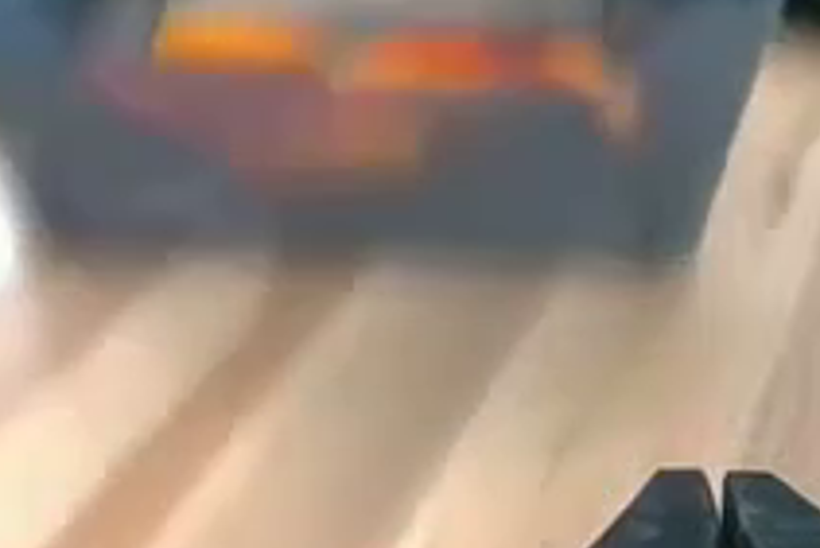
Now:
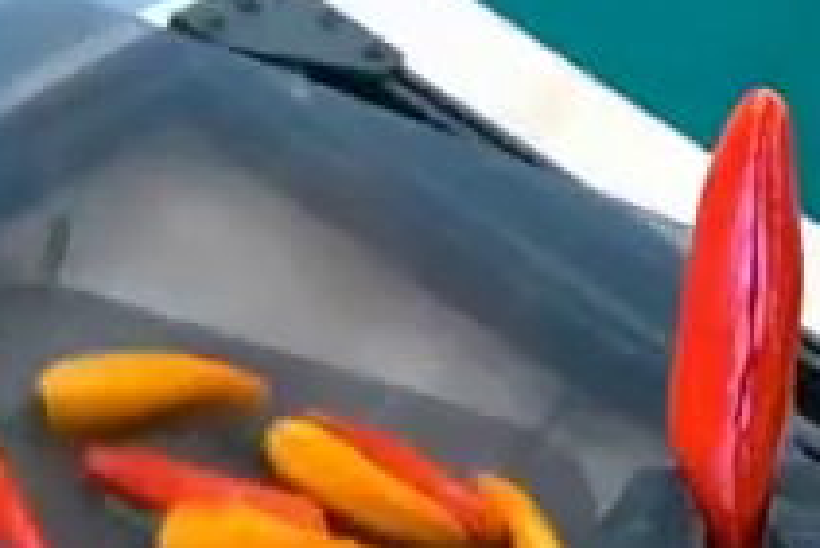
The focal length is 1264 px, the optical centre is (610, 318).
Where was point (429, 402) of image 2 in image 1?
[504, 20]
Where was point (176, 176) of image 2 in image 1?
out of view
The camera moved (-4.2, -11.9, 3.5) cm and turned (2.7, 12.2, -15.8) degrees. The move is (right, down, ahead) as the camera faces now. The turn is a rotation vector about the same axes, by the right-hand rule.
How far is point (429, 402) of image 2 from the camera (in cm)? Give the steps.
Match in image 1: (504, 20)
Lens distortion: small
Without the rotation = (504, 20) rotated by (-2.7, -12.2, 15.8) degrees = (311, 17)
Parallax in y = 17 - 402 = -385 px
Pixels from centre = 17 - 318 = -301 px
Depth = (focal length × move down - pixels from centre × move ahead) / parallax = (1264 × (-11.9) - (-301) × 3.5) / (-385) = (-15041.6 - (-1053.5)) / (-385) = -13988.1 / (-385) = 36.3 cm
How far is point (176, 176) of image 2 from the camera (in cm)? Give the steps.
Match in image 1: out of view, so can't triangulate
Depth ≈ 38.1 cm
